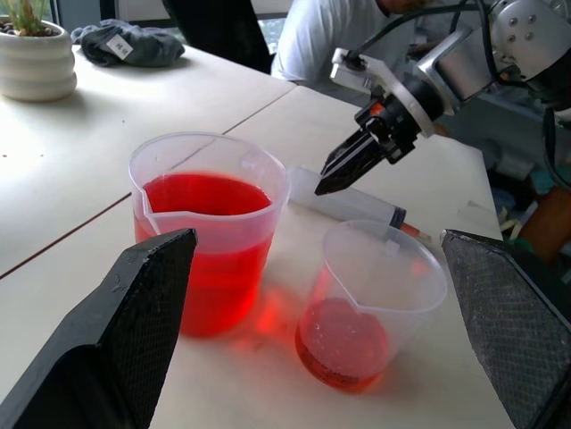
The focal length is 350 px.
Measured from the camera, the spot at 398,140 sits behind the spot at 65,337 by 258 mm.
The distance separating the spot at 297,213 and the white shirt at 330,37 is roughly 697 mm.
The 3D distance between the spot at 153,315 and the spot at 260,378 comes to 175 mm.
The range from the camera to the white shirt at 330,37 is 885 mm.
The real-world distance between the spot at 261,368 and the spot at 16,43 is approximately 426 mm.
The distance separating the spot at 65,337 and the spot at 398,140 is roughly 306 mm.
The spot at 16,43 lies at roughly 379 mm from the camera.
